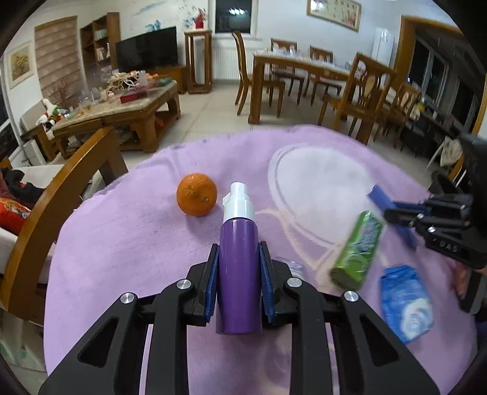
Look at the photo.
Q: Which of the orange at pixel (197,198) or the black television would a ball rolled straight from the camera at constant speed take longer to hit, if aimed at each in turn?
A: the black television
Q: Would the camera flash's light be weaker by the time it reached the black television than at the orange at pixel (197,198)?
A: yes
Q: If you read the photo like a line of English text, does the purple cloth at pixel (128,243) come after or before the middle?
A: before
